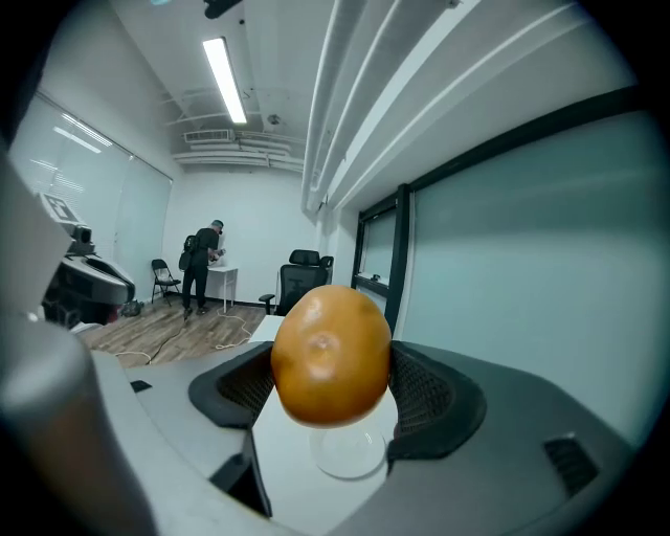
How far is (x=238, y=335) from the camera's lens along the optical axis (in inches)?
71.74

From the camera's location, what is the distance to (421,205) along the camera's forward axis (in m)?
1.09

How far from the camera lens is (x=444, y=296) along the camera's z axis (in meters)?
0.84

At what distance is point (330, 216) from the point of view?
9.108 ft

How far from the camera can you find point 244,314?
8.159 ft

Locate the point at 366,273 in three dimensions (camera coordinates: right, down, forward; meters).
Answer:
(0.404, 0.102, 1.960)

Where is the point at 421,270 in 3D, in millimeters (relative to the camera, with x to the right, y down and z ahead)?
(633, 36, 1071)

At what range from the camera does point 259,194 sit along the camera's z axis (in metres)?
2.79

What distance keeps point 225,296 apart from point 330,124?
11.103 ft

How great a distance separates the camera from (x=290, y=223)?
117.51 inches

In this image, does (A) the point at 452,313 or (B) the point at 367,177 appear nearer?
(A) the point at 452,313

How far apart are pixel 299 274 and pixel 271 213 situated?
6.058 ft

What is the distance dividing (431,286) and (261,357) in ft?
3.70

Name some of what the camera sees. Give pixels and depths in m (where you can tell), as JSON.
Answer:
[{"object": "orange", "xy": [331, 355], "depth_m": 0.062}, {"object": "small clear plate", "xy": [349, 454]}]

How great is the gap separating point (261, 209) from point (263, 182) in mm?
572

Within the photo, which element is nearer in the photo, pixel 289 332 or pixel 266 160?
pixel 289 332

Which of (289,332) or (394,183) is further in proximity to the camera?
(394,183)

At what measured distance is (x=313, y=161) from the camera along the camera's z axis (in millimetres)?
1337
